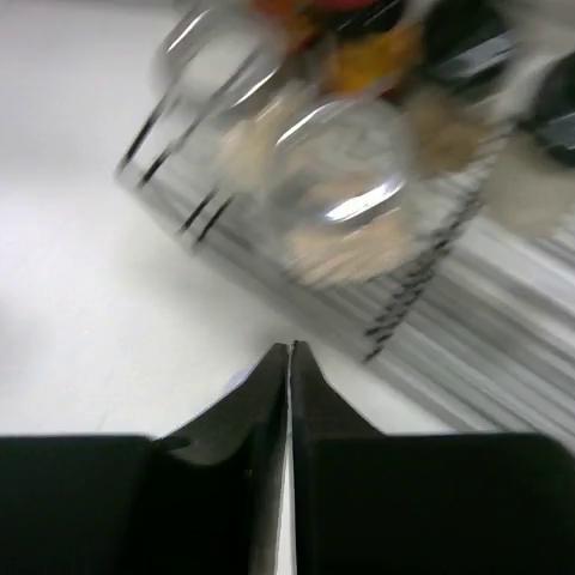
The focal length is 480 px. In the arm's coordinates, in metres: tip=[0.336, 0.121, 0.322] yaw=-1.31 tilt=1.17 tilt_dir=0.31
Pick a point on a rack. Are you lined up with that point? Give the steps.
Rack: at (503, 334)
Going straight down, the gripper lands at: (341, 405)
Offset right in the image ≈ 0.151 m
Offset up in the image ≈ 0.060 m
Image right, in the arm's axes = (cos(yaw), sin(yaw)) = (cos(-1.31), sin(-1.31)) = (0.258, -0.966)
Image up, in the arm's axes = (-sin(yaw), cos(yaw)) = (0.966, 0.258)
Move = offset right * image right + offset up * image up = 0.151 * (0.258, -0.966) + 0.060 * (0.966, 0.258) = (0.097, -0.130) m
Goal = tip + move = (0.336, 0.121) + (0.097, -0.130) = (0.433, -0.009) m
Length of the move = sqrt(0.097^2 + (-0.130)^2) = 0.162 m
Lined up (within 0.02 m)? 0.162 >= 0.02, so no
